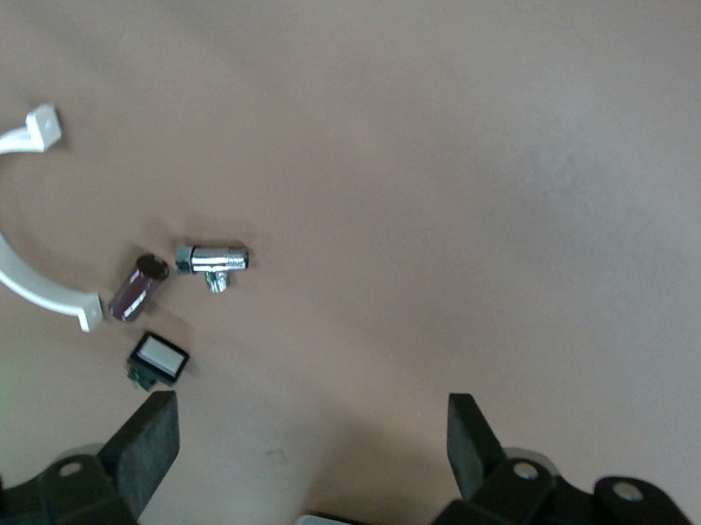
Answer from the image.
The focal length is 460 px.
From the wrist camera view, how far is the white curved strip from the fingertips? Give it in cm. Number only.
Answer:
30.5
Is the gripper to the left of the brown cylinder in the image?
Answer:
nope
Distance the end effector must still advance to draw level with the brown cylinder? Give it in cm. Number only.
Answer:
22.4
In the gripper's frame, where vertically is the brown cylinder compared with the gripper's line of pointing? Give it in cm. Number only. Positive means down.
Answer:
-1.9
